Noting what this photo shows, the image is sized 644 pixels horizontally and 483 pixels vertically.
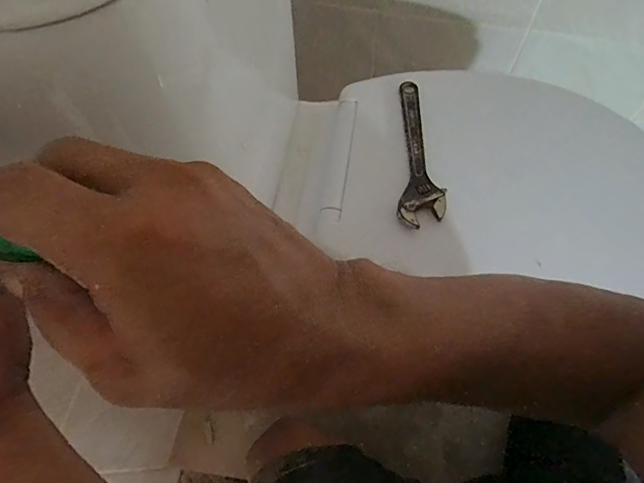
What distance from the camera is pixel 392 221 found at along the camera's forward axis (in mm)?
440

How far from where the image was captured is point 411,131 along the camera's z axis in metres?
0.478

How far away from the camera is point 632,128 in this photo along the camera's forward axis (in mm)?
499

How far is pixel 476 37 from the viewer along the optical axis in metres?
0.689

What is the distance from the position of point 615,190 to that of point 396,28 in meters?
0.433

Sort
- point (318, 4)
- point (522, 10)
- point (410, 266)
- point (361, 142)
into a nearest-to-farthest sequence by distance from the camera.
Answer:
point (410, 266) < point (361, 142) < point (522, 10) < point (318, 4)

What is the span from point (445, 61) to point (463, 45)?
3.9 centimetres

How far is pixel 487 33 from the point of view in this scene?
2.218ft

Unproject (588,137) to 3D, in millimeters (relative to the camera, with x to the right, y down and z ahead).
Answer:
(370, -144, 577)

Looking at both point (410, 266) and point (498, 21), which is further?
point (498, 21)

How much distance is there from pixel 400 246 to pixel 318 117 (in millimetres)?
209

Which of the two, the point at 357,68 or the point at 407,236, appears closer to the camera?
the point at 407,236

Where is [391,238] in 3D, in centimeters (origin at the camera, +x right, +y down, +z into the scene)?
(7.2, -0.3, 43.9)

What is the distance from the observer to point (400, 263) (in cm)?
43.4

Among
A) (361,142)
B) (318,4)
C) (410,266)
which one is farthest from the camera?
(318,4)

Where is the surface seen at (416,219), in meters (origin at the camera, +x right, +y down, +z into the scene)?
(0.095, -0.022, 0.425)

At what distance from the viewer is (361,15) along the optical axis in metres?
0.736

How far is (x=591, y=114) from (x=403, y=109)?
25.8cm

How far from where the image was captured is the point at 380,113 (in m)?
0.499

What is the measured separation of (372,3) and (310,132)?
32.5 centimetres

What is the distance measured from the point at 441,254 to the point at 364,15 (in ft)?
1.659

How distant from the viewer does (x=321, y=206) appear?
0.461 metres

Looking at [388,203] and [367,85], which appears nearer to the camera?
[388,203]
